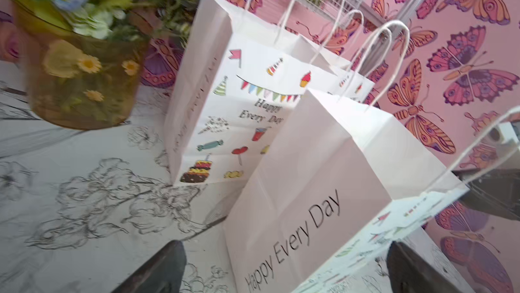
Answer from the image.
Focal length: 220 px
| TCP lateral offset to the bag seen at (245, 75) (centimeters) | 5.6 to the left |
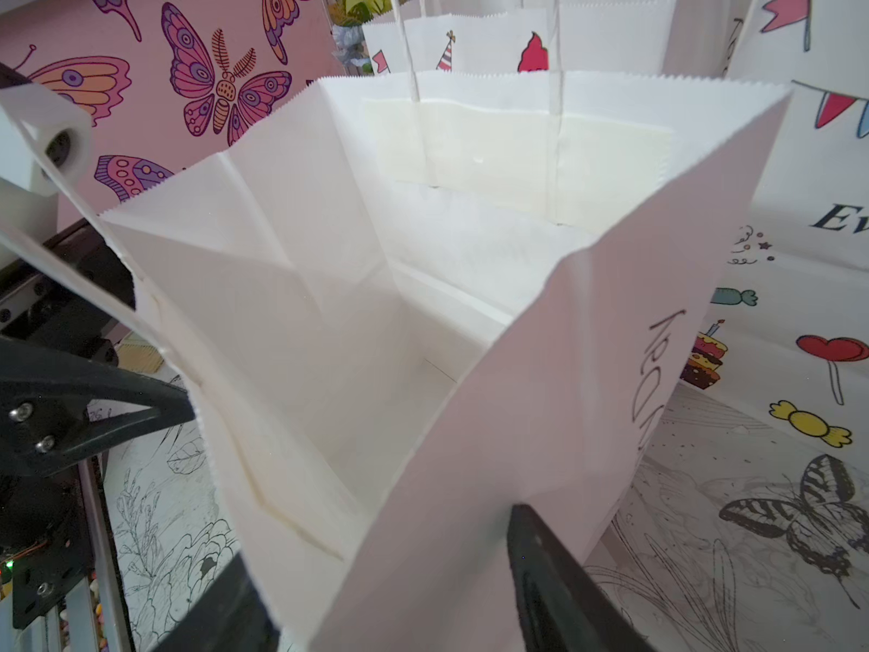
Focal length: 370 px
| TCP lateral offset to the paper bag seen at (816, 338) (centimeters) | 25.1 to the right |
